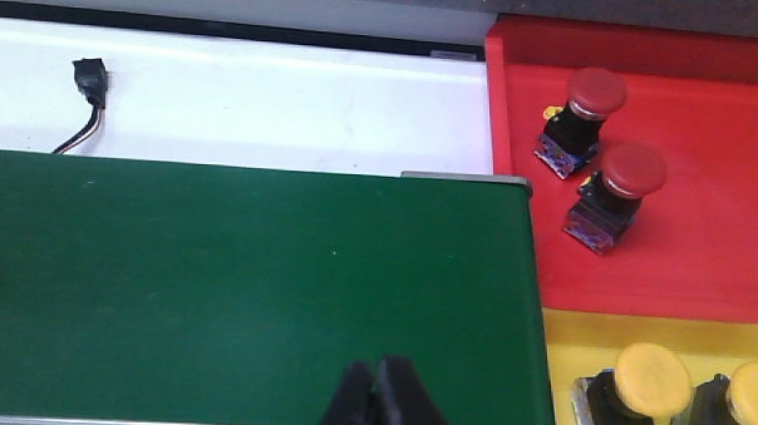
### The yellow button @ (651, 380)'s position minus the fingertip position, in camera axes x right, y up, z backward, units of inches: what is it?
(5.2, -1.4, -7.3)

